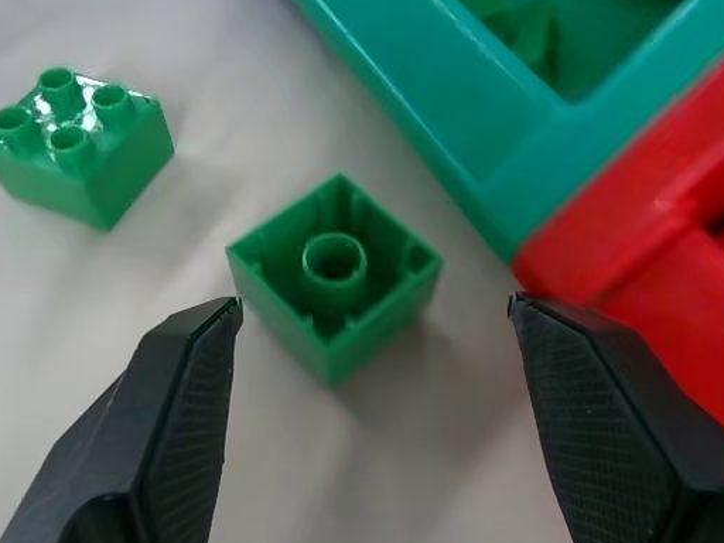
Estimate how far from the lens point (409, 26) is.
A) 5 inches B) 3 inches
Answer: A)
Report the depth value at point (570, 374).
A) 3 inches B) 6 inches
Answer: A)
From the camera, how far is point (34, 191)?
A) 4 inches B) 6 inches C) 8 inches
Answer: B)
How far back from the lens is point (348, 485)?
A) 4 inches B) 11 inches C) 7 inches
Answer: A)
